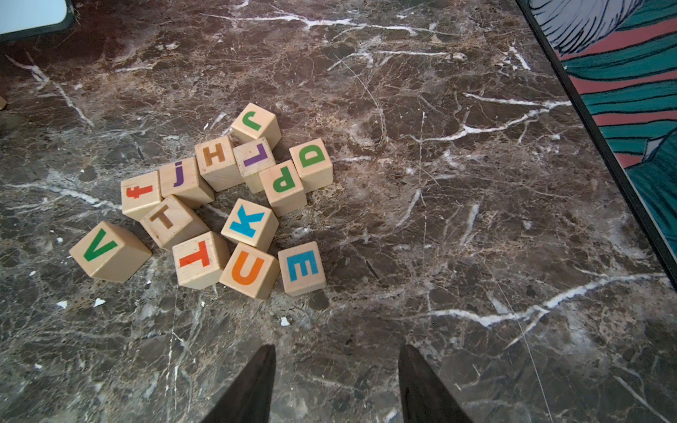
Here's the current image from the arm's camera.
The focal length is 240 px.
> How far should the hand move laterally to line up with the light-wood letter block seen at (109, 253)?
166mm to the left
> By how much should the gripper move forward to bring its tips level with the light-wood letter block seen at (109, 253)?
80mm
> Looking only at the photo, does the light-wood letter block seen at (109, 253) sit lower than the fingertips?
no
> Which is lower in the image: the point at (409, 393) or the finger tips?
the point at (409, 393)
